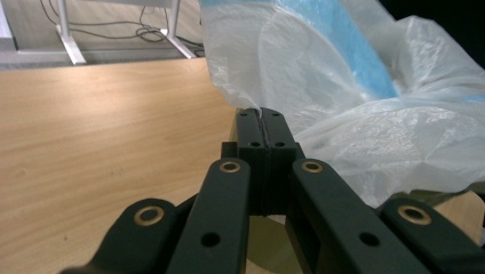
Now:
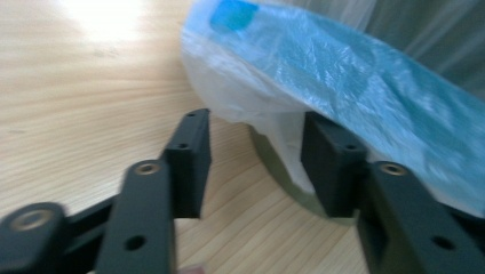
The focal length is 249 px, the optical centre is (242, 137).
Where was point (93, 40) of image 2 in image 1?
[107, 164]
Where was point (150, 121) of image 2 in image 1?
hidden
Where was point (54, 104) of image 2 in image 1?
[86, 215]
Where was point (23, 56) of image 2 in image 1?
[65, 184]
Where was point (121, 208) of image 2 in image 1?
on the gripper
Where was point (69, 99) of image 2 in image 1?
[95, 210]
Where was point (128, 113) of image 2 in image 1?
hidden
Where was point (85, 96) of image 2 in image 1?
[105, 206]
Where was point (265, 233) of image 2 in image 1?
out of view
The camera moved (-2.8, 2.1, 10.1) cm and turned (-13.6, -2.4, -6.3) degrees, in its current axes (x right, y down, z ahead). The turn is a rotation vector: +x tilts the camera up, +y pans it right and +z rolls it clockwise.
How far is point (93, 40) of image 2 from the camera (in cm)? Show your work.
In image 1: (107, 164)
Lens distortion: small
Corrected for the turn = (107, 164) rotated by (13.6, 2.4, 6.3) degrees = (120, 90)
Disparity in y = 90 - 40 = 50 px
Pixels from centre = 90 - 137 = -47 px
Depth = (focal length · move down - pixels from centre · move ahead) / disparity = (249 · 2.1 - (-47) · 10.1) / 50 = (522.9 - (-474.7)) / 50 = 997.6 / 50 = 20.0 cm
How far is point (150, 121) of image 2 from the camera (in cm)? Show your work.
In image 1: hidden, so can't triangulate
Depth by eye ≈ 17.3 cm
